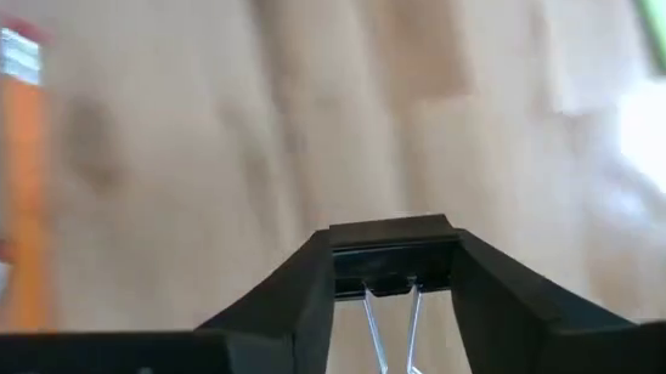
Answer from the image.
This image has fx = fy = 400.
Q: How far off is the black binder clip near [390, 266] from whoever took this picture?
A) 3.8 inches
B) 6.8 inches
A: A
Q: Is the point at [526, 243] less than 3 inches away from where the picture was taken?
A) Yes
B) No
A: B
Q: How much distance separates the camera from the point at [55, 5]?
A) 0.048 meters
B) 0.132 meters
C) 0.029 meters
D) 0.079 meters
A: B
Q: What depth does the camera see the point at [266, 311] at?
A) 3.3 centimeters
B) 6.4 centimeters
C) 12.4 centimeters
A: B
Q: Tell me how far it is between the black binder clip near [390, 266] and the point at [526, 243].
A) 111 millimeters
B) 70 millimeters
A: A
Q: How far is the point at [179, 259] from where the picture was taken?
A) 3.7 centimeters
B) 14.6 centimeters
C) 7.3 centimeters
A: B
